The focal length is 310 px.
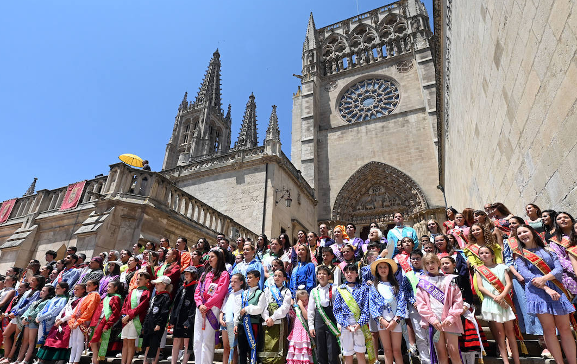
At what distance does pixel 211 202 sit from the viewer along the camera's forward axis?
14.2 m

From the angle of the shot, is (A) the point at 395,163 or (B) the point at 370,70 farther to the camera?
(B) the point at 370,70

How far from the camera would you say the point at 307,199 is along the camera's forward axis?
1726cm

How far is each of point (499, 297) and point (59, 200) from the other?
11614 mm

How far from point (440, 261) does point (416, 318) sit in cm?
70

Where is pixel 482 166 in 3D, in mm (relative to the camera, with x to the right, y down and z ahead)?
(4668, -364, 7432)

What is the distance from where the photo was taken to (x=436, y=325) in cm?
277

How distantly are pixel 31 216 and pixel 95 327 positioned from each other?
7235mm

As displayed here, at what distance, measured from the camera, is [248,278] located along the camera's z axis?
13.3 ft

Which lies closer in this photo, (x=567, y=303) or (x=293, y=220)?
(x=567, y=303)

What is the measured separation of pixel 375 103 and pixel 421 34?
18.7ft

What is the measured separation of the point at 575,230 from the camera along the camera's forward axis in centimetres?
301

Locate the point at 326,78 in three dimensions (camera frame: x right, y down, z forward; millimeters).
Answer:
(2891, -7777, 24187)

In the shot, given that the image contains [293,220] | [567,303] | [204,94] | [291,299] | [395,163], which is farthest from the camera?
[204,94]

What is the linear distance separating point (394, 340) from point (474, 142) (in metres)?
6.60

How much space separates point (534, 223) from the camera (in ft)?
12.7

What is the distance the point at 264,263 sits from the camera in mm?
5241

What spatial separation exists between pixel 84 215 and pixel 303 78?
18.9 metres

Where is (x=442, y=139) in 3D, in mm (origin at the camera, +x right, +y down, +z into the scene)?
(7361, -2015, 14863)

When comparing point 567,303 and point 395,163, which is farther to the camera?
point 395,163

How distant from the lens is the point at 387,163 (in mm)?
19307

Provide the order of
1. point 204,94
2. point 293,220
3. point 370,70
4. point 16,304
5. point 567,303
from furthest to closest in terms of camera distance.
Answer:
point 204,94 > point 370,70 > point 293,220 > point 16,304 > point 567,303

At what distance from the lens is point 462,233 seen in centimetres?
493
